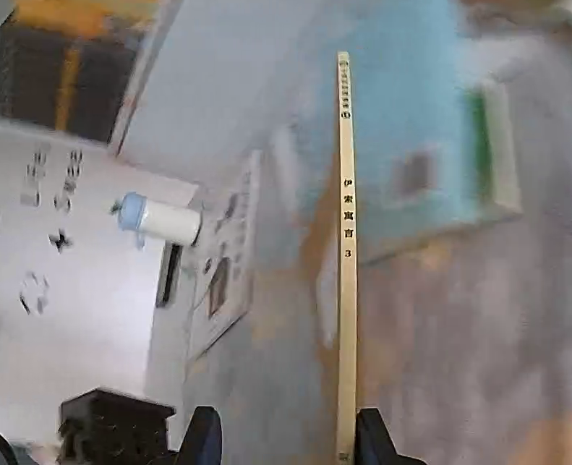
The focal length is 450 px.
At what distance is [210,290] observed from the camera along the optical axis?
0.561m

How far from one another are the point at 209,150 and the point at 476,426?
66.8 centimetres

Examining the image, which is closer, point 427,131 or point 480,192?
point 480,192

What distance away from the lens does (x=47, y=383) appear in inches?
58.93

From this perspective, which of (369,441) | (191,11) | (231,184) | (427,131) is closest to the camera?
(369,441)

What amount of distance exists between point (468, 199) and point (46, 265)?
1.831 metres

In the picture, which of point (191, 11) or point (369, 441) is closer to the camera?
point (369, 441)

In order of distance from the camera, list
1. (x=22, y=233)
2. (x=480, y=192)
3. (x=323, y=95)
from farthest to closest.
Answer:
(x=22, y=233) > (x=323, y=95) > (x=480, y=192)

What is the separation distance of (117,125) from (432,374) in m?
0.663

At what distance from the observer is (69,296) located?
5.496ft

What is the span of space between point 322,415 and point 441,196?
157mm

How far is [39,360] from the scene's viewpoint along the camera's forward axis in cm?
151.4

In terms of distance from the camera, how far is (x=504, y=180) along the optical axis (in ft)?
0.651

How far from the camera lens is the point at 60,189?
184.2cm

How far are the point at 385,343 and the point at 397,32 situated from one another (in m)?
0.232

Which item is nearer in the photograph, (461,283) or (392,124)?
(461,283)

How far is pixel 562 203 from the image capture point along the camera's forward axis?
167mm

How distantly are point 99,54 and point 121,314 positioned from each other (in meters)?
1.360

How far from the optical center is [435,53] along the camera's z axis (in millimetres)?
265

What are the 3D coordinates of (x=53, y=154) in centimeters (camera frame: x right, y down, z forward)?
(-107.7, -40.2, 188.9)

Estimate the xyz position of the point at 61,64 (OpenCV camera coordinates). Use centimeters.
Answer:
(-33.9, -27.3, 59.6)

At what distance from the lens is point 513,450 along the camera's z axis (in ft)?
0.489

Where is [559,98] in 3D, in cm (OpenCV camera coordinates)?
(12.8, -6.9, 17.9)
